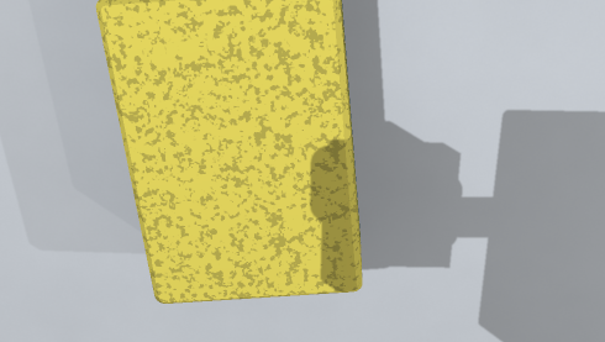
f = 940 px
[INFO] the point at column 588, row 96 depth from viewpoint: 32 centimetres.
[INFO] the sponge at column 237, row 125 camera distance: 29 centimetres.
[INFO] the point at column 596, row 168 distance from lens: 33 centimetres.
